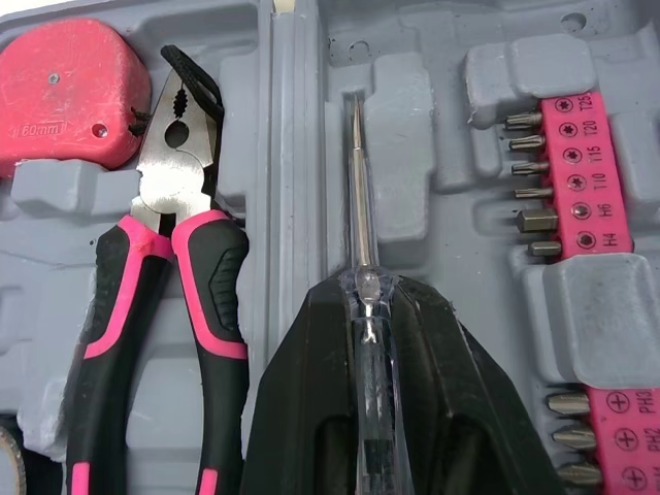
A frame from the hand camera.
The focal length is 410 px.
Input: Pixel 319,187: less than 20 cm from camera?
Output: Yes.
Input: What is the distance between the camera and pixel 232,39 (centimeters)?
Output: Roughly 14.8 cm.
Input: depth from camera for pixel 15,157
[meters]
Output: Roughly 0.139 m.
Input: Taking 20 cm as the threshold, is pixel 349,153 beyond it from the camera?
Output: No.
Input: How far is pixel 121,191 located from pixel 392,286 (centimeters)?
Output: Roughly 9.8 cm.
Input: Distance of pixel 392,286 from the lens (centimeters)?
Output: Roughly 9.1 cm.
